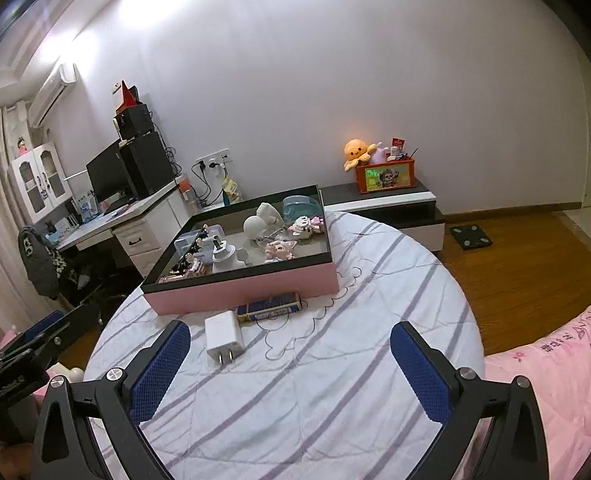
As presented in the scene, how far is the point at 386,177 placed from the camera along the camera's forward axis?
1203 millimetres

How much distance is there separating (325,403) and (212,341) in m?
0.138

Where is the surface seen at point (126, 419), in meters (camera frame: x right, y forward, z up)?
(-0.047, 0.040, -0.049)

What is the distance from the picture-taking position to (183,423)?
0.538 ft

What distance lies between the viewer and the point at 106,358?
0.815 ft

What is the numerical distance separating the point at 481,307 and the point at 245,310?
1160 millimetres

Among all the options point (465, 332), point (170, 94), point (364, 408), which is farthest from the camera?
point (170, 94)

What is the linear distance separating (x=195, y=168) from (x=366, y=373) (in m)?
1.599

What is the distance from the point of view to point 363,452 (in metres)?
0.121

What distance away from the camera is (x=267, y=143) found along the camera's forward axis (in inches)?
54.01

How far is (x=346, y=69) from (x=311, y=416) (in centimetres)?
148.0

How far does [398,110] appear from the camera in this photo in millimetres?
1182

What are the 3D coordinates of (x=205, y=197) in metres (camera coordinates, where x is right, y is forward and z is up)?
(-0.623, 1.571, 0.301)

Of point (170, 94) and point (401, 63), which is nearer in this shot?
point (401, 63)

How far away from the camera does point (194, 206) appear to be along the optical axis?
148.4cm

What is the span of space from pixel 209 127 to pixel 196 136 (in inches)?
4.31

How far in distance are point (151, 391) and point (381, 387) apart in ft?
0.584

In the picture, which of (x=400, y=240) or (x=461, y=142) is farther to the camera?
(x=461, y=142)

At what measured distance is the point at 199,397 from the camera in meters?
0.192

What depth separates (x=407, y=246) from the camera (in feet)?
1.044

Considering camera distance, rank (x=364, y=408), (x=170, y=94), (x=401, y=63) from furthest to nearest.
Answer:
1. (x=170, y=94)
2. (x=401, y=63)
3. (x=364, y=408)

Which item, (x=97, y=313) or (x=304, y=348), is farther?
(x=97, y=313)

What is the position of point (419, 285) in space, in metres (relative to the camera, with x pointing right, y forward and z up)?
(0.146, 0.252, -0.051)
